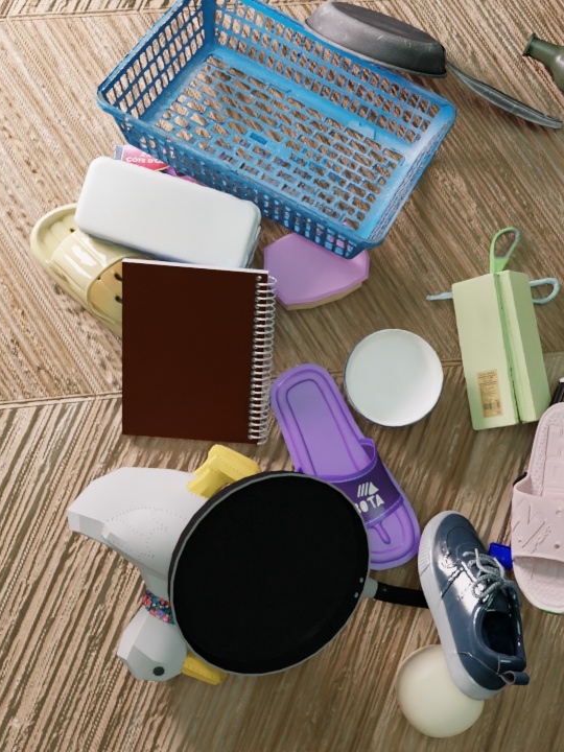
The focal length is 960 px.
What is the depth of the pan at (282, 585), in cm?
105.4
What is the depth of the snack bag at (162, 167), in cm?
118.5
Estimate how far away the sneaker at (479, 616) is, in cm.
106.0
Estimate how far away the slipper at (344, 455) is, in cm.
111.6
